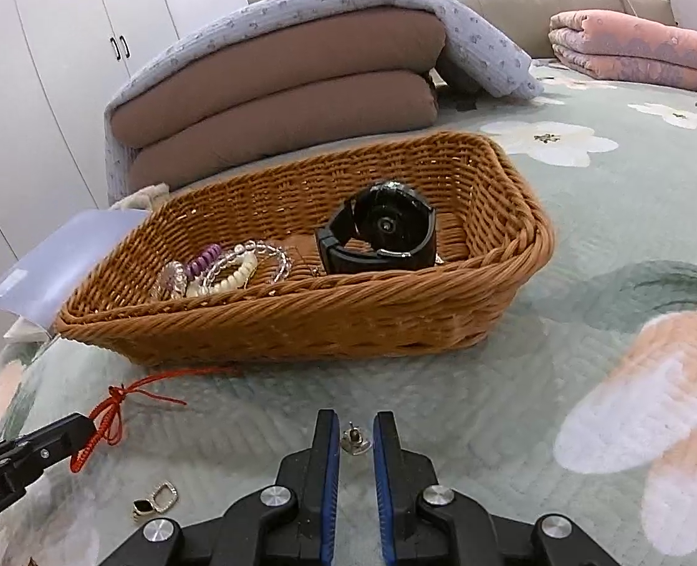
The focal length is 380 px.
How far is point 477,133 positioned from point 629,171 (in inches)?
8.99

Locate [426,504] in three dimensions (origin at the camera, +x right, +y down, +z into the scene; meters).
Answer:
(0.017, 0.048, 0.072)

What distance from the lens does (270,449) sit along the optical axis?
0.16 metres

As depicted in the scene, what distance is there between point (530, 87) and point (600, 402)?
60.6cm

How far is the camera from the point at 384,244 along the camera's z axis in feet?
0.74

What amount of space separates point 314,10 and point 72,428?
2.056ft

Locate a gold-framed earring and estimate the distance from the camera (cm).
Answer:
[158, 498], 14.9 cm

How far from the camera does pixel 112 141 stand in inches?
25.70

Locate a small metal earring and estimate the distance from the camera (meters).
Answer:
(354, 439), 0.119 meters

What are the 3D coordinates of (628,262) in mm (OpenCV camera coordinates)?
(176, -18, 195)

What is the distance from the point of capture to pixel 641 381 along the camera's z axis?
0.430 feet

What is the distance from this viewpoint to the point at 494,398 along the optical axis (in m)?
0.15

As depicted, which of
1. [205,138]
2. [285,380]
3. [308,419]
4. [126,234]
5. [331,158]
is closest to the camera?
[308,419]

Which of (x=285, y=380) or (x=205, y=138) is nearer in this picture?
(x=285, y=380)

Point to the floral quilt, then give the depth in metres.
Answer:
(669, 346), 0.139 metres

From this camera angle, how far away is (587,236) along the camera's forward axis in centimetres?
22.8

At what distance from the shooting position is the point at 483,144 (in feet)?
0.76

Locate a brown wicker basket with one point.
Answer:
(332,321)

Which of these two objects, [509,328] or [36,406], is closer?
[509,328]

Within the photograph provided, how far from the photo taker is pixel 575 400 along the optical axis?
138mm

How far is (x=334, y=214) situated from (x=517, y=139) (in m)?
0.33

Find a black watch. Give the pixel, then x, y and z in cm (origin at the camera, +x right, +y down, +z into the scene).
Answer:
(382, 227), at (2.0, -3.2, 22.2)
